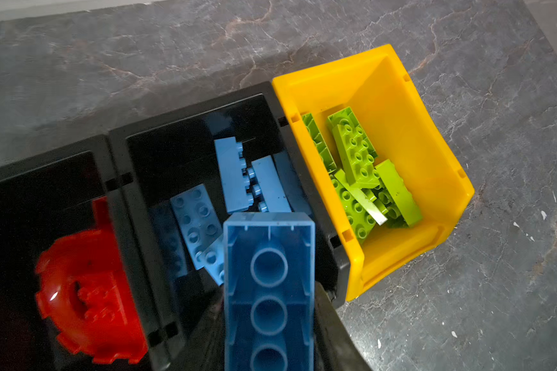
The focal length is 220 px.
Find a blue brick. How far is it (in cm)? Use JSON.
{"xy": [268, 240], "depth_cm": 7.4}
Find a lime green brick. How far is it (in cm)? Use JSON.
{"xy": [362, 221], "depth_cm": 21.0}
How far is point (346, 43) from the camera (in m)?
0.291
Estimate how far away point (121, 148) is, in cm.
14.0
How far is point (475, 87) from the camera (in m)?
0.307
